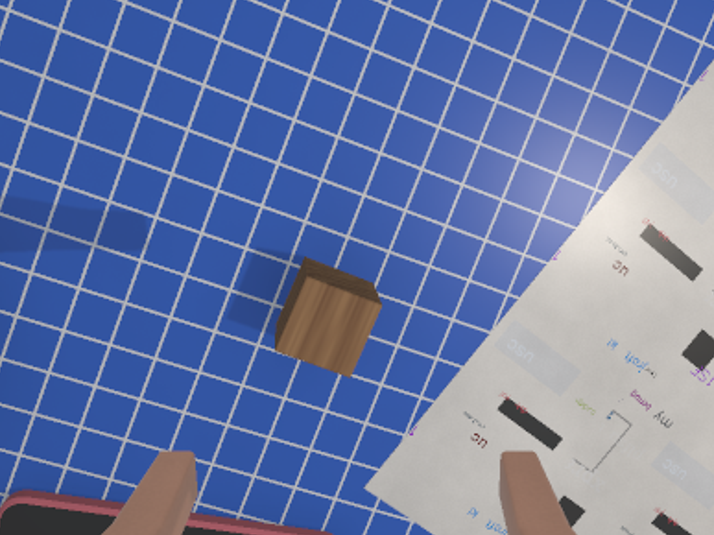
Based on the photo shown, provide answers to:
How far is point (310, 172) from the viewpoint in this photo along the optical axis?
28.8 cm

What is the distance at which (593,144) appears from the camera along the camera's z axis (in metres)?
0.296

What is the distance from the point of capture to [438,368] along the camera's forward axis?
1.035ft

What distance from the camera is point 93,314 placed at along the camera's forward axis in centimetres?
29.5

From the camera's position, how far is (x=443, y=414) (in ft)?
1.054

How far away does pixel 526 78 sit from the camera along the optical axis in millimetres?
286

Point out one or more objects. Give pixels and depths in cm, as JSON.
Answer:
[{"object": "block", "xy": [327, 318], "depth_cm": 27.2}]

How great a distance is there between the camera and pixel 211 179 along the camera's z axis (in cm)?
28.5

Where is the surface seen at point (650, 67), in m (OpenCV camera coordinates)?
(0.125, -0.086, 0.290)

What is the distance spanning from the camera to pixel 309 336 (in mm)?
273
